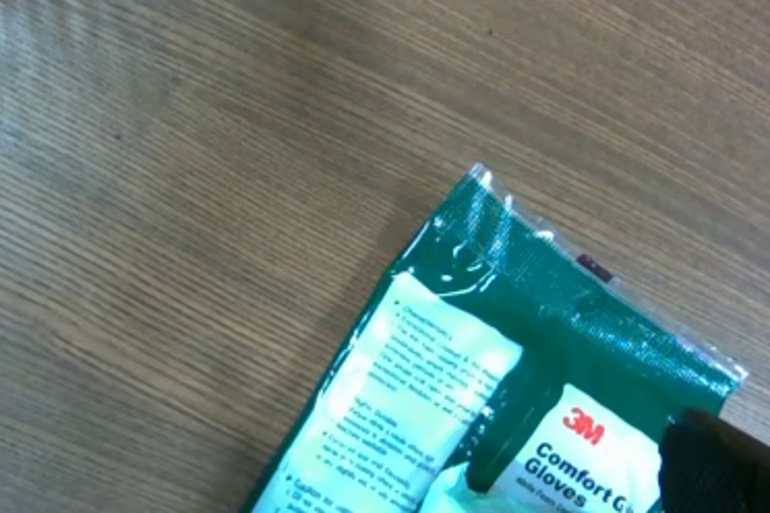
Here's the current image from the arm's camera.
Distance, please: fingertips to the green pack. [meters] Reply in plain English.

Something like 0.156 m.

